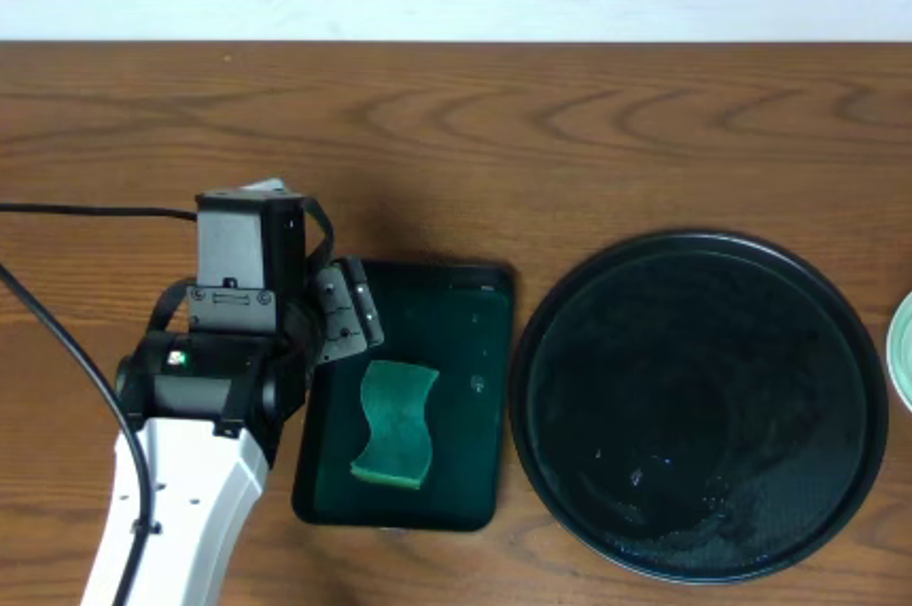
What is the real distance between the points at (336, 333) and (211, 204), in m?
0.164
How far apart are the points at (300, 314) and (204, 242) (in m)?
0.096
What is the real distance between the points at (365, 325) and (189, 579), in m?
0.287
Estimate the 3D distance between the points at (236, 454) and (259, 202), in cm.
14.6
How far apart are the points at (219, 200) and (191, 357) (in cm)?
9.3
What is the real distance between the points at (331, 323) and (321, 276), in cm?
3.3
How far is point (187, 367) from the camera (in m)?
0.500
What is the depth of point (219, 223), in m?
0.535
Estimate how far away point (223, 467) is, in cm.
47.4
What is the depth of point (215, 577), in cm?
47.7
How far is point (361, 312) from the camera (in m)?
0.698
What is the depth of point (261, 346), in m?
0.510
